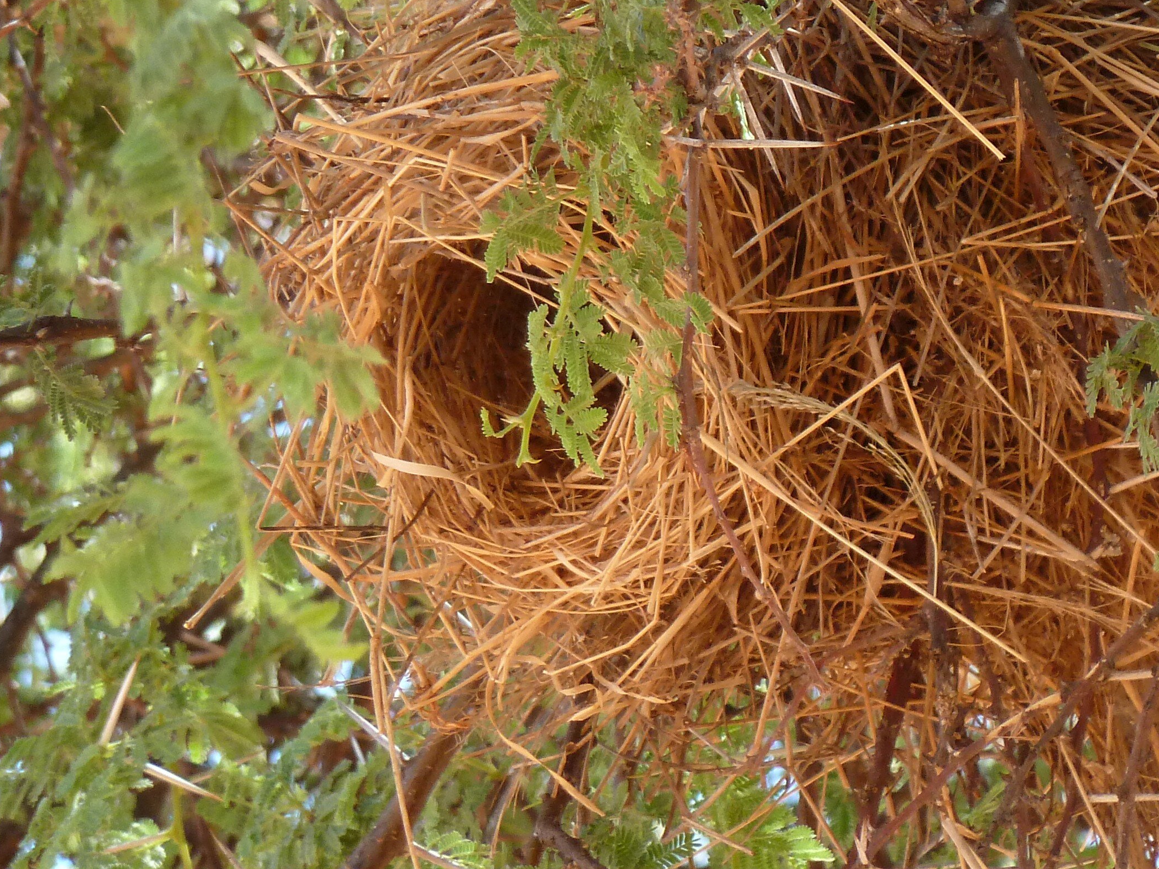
Input: Find the real distance, not the image one, between the point at (132, 862) and the nest entrance hole located at (478, 366). No need to be exact.
Output: About 16 centimetres.
Input: how far between the point at (702, 72) and the point at (501, 608)
No need to be exact.
Output: About 13 centimetres.
Input: what is distance of the nest entrance hole to the camera
No need to be exact.
Output: About 64 centimetres.
Input: Who is nearer to the camera, the point at (501, 608) or the point at (132, 862)?
Output: The point at (501, 608).
Input: How far off is the point at (702, 72) from whoever took this picture? No need to be exact.
Output: About 54 centimetres.
